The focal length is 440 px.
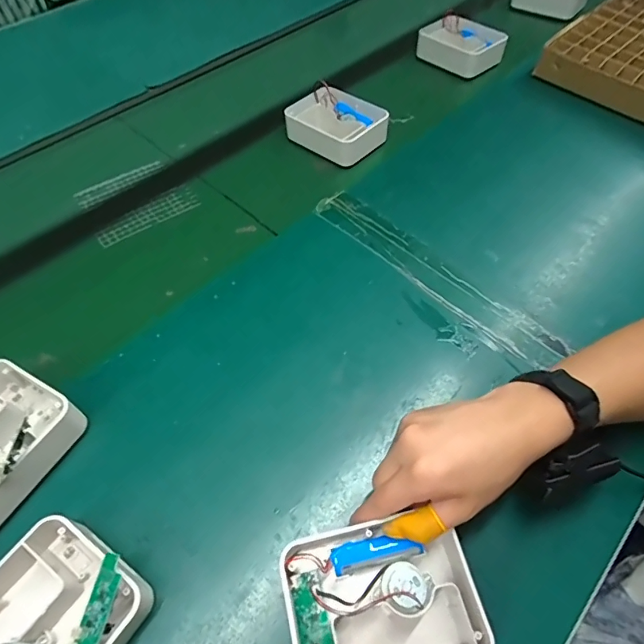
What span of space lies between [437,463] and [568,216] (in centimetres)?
40.3

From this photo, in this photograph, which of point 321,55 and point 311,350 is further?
point 321,55

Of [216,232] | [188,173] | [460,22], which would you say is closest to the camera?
[216,232]

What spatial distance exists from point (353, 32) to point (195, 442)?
3.587ft

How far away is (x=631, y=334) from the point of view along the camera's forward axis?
14.21 inches

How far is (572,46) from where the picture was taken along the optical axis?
26.86 inches

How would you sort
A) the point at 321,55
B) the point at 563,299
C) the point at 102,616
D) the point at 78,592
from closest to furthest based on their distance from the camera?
the point at 102,616 → the point at 78,592 → the point at 563,299 → the point at 321,55

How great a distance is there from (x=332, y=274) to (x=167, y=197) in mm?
264

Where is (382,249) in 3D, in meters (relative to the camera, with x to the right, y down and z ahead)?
(0.071, -0.085, 0.519)

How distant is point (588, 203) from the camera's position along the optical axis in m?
0.556

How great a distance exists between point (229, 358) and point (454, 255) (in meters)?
0.280

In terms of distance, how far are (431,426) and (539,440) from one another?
75 millimetres

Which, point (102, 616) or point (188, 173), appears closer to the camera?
point (102, 616)

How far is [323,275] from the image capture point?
502 millimetres

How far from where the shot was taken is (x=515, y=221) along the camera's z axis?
54.1 cm

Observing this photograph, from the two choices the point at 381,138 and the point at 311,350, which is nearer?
the point at 311,350

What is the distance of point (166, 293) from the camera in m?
0.502

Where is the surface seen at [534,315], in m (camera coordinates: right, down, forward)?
(0.226, -0.006, 0.474)

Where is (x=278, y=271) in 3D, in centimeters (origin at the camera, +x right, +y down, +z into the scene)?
(-5.0, -5.7, 50.5)

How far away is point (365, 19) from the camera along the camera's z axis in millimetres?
1070

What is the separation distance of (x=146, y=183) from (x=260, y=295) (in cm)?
27.0

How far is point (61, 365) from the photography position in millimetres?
448

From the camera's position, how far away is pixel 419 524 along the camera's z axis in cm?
31.1
